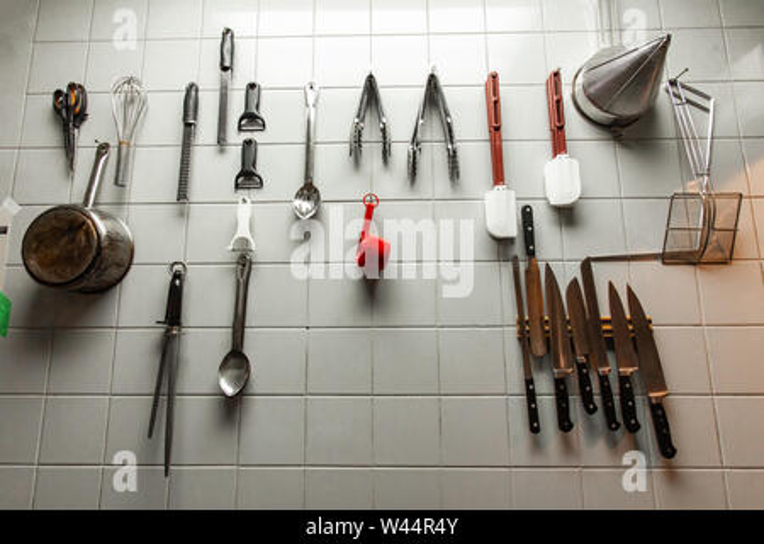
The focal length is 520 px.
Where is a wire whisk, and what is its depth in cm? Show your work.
Pixel: (126, 121)
Edge pixels: (121, 186), (129, 75)
Apparent span = √((129 - 121)² + (186 - 75)²) = 111 px
Real span ≈ 27.0 cm
Depth = focal length · real span / apparent span = 520 · 27.0 / 111 = 126.5 cm
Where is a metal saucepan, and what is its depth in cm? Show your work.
Pixel: (78, 242)
Edge pixels: (56, 286), (107, 145)
Apparent span = √((107 - 56)² + (286 - 145)²) = 150 px
Real span ≈ 31.9 cm
Depth = focal length · real span / apparent span = 520 · 31.9 / 150 = 110.6 cm
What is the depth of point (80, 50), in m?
1.300
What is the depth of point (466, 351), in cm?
115.0
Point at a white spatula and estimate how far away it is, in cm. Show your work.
Pixel: (499, 192)
Edge pixels: (491, 72), (503, 238)
Apparent span = √((503 - 491)² + (238 - 72)²) = 166 px
Real span ≈ 37.8 cm
Depth = focal length · real span / apparent span = 520 · 37.8 / 166 = 118.4 cm
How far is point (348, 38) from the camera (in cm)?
128.8
